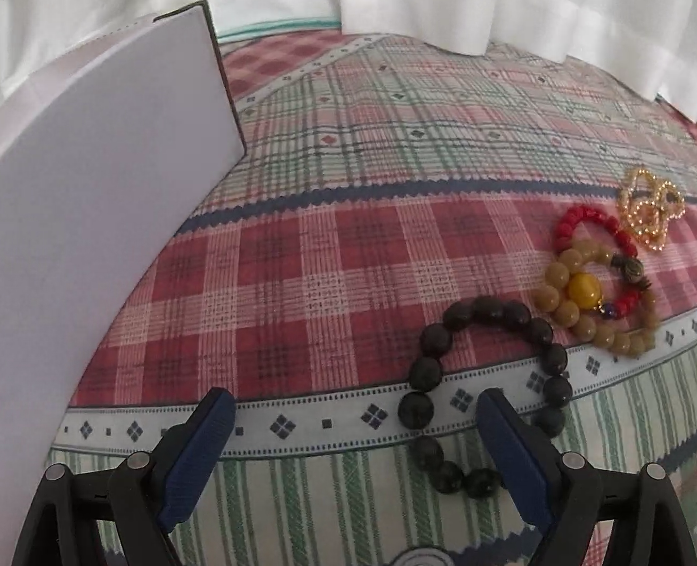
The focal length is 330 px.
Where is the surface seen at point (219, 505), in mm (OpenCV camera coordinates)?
(-47, 79, 90)

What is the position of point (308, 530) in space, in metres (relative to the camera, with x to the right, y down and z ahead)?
(-0.014, 0.083, 0.087)

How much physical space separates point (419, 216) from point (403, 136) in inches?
2.52

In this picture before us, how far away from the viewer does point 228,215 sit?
15.3 centimetres

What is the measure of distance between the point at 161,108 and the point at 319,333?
11.8 centimetres

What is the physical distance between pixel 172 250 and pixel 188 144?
53mm

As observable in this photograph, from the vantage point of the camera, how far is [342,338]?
0.121 metres

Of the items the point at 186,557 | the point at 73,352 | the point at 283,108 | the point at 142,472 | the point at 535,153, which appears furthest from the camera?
the point at 283,108

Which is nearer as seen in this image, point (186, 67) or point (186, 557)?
point (186, 557)

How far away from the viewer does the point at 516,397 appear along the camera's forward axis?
0.106 metres

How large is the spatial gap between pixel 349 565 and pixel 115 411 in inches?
4.45

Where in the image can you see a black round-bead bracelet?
(557, 391)

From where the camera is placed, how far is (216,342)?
0.121 m

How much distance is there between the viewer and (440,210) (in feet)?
0.488

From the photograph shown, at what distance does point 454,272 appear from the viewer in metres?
0.132

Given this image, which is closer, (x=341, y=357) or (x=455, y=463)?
(x=455, y=463)

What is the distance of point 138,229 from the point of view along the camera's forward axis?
0.127 metres

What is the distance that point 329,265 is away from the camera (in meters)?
0.136
